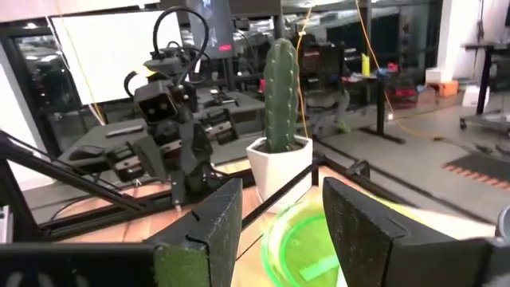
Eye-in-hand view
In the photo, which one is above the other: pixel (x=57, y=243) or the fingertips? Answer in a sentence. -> The fingertips appear above pixel (x=57, y=243) in the photo.
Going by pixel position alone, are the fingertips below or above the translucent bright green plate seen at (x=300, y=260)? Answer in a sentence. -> The fingertips appear above the translucent bright green plate seen at (x=300, y=260) in the camera image.
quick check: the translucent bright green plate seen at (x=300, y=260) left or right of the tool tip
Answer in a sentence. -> The translucent bright green plate seen at (x=300, y=260) lies to the gripper's right.
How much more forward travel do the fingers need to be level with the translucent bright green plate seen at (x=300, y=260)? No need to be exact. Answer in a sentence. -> Moving straight along its axis, the tool tip reaches the level of the translucent bright green plate seen at (x=300, y=260) after 9 centimeters.
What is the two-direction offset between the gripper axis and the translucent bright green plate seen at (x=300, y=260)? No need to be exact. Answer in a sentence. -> The gripper should go 2 centimeters to the right and 13 centimeters down.
